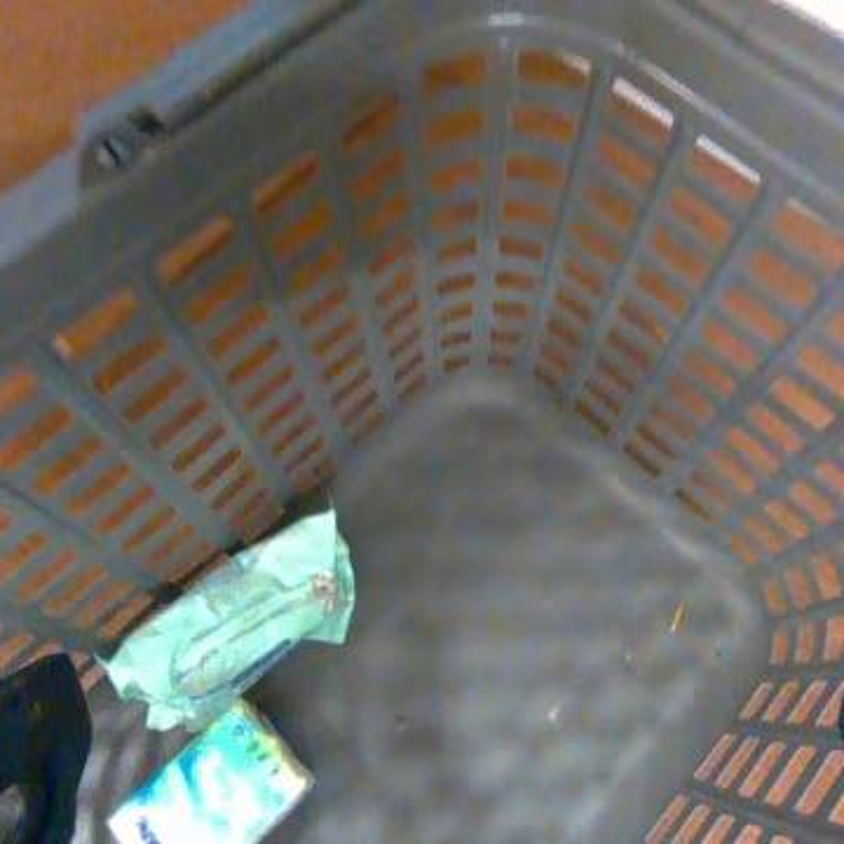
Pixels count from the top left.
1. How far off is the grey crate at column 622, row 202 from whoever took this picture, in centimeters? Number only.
28.9
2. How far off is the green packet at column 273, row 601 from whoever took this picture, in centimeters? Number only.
34.8
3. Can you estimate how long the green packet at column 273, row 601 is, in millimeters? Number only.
112
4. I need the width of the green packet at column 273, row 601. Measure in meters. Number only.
0.051
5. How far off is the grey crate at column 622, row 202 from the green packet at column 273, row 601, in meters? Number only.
0.230
